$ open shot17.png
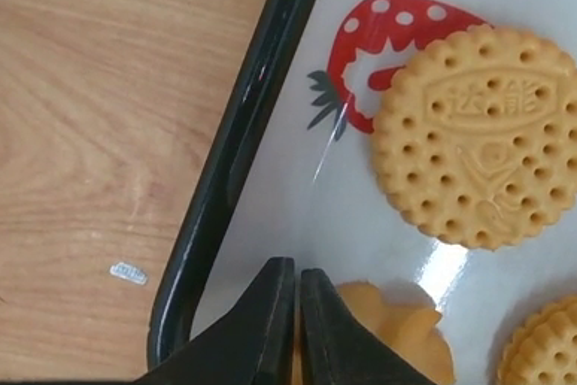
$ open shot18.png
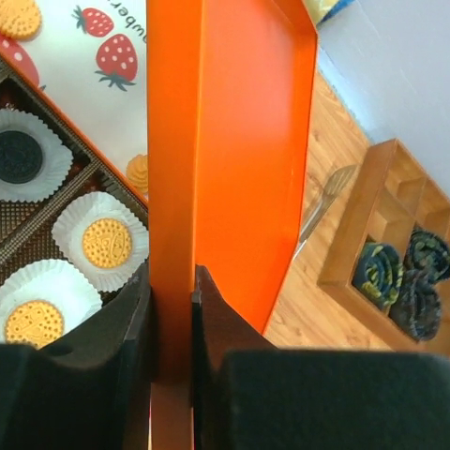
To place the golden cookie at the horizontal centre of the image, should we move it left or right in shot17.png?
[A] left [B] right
A
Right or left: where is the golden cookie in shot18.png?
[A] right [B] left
B
